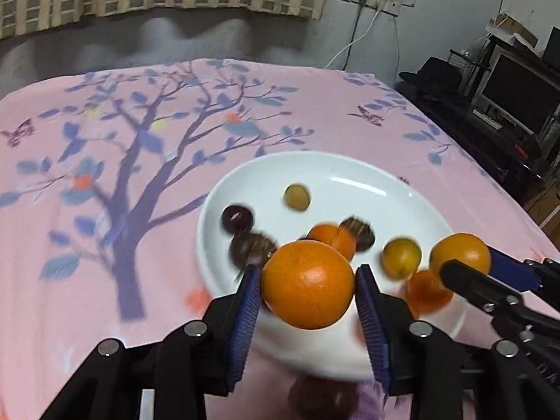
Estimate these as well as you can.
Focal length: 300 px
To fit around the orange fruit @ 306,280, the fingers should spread 37 mm.
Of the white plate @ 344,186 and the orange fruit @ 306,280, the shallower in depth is the orange fruit.
